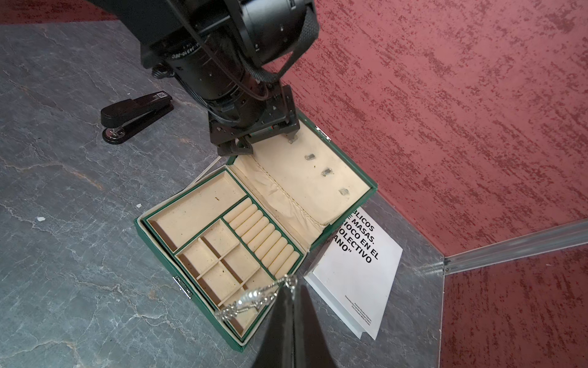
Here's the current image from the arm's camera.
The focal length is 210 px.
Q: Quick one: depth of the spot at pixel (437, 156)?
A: 551 mm.
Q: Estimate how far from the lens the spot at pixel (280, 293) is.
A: 86 mm.
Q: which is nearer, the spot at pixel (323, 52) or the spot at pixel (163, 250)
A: The spot at pixel (163, 250).
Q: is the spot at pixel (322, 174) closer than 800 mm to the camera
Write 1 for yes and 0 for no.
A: 1
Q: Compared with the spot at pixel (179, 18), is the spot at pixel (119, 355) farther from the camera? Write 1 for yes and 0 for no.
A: 1
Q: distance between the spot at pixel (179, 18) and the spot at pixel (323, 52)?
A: 525 mm.
